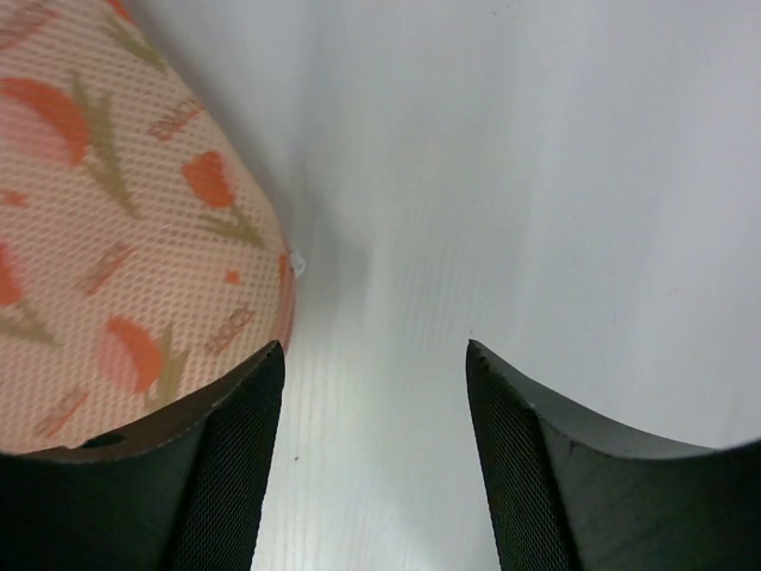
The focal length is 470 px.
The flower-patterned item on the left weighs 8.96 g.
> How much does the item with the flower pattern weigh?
It weighs 8.96 g.
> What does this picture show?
Two black gripper fingers reach over a plain white surface, with a pale, textured item printed with red flowers and green leaves on the left.
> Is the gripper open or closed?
The gripper is open, with a clear gap between its two fingers.
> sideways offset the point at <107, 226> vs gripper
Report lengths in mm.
About 90 millimetres left, I think.
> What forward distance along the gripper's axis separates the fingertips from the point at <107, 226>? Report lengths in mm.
38 millimetres forward.
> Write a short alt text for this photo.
A patterned cloth-like item with red tulip shapes lies on a white surface near two black gripper fingers.
